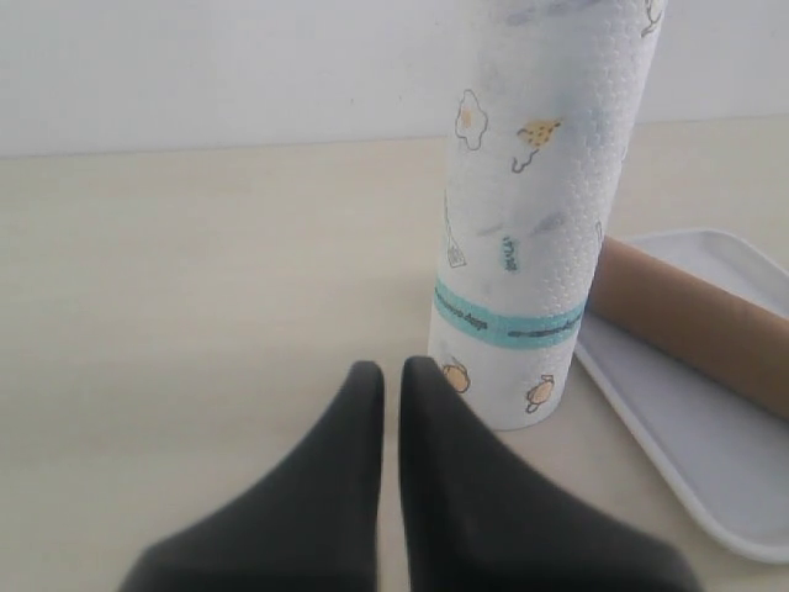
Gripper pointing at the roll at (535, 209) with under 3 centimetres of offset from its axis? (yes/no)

no

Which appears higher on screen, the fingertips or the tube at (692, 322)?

the tube at (692, 322)

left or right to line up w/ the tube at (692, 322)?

right

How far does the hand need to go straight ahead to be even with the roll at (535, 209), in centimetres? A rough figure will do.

roughly 16 centimetres

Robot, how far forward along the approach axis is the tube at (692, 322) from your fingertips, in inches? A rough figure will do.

roughly 9 inches

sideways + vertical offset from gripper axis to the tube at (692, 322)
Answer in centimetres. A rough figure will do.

17 centimetres right, 8 centimetres down

